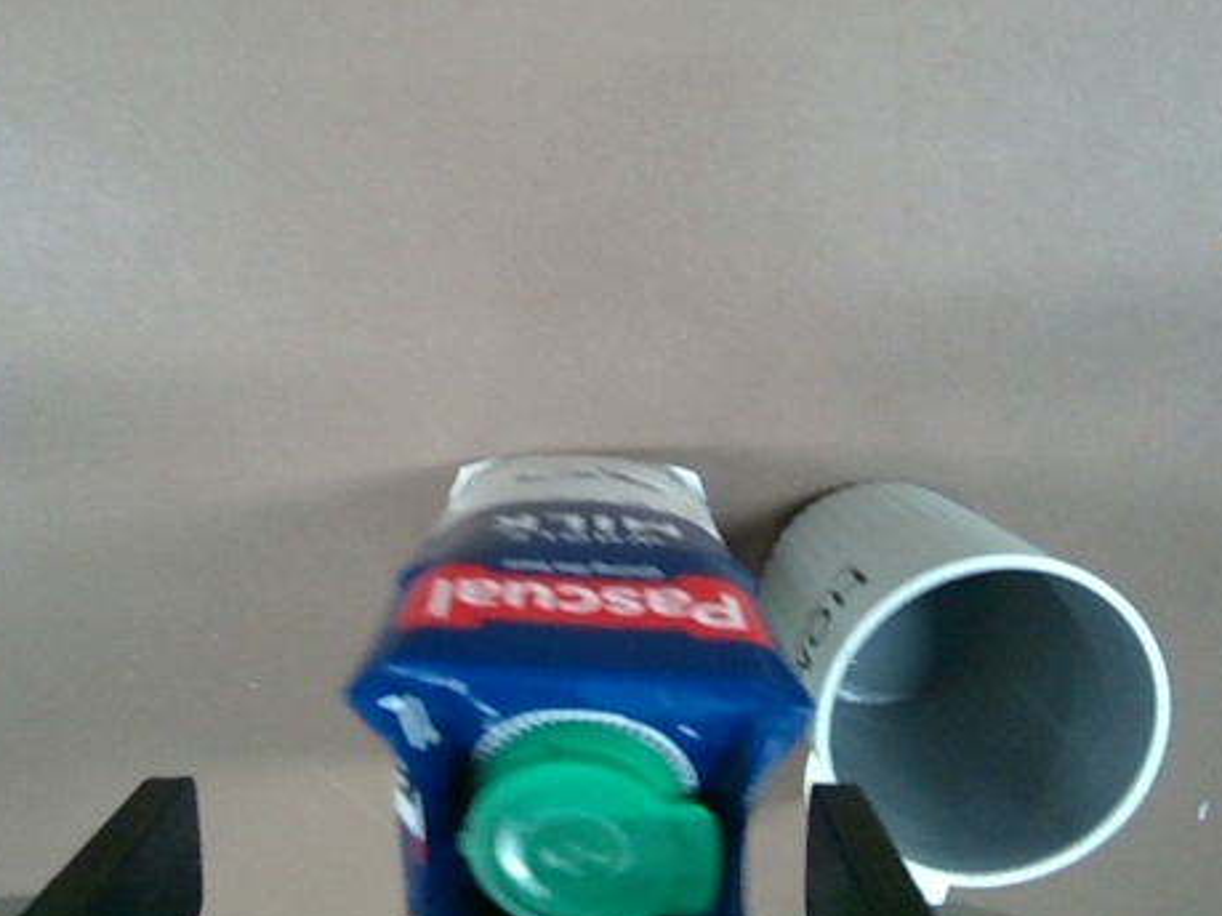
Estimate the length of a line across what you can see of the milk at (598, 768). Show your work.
Actual size ≈ 5.4 cm
Endpoints: (395, 768), (773, 768)
Apparent size = 773 - 395 = 378 px
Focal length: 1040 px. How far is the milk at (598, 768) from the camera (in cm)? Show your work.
Distance from the camera = focal length * actual size / apparent size = 1040 * 5.4 / 378 = 14.9 cm
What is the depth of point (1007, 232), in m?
0.31
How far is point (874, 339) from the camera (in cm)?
31.6
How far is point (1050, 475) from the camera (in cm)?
32.3
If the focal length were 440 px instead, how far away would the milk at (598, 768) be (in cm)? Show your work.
Distance from the camera = focal length * actual size / apparent size = 440 * 5.4 / 378 = 6.3 cm
